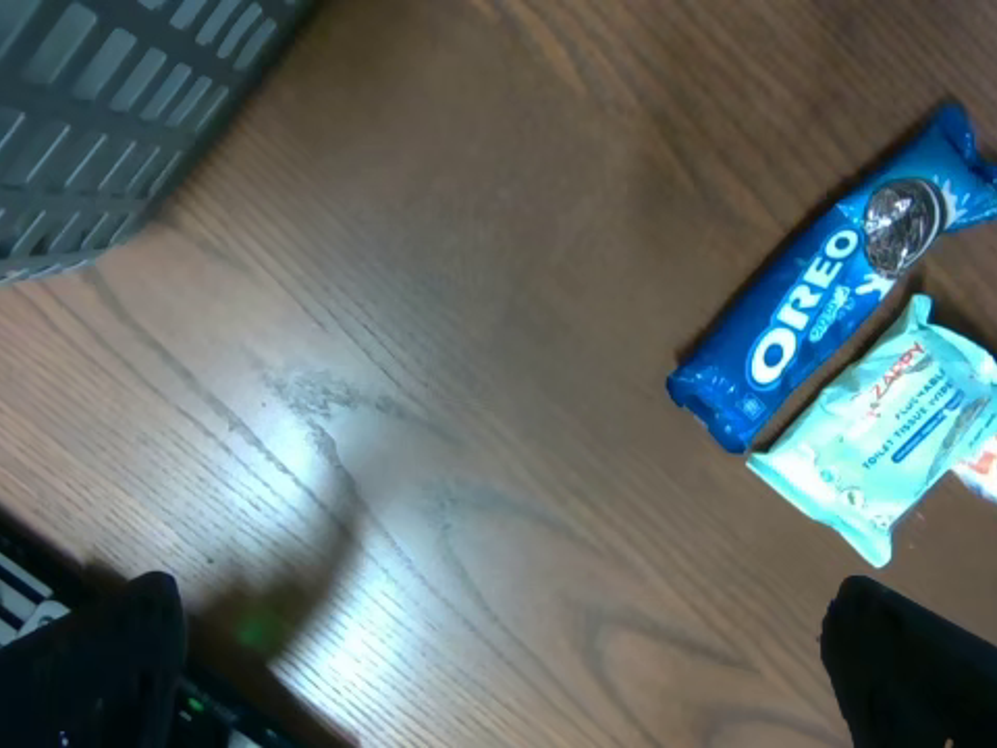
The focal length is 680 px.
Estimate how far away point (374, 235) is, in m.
0.356
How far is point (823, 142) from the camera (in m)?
0.345
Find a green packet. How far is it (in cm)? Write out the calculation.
Location: (925, 397)
Edge pixels: (812, 517), (977, 347)
Size in pixels = sqrt((977 - 812)^2 + (517 - 347)^2) = 237 px
Physical size: about 11.4 cm
Distance = focal length * physical size / size in pixels = 680 * 11.4 / 237 = 32.7 cm
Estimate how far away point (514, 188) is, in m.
0.351
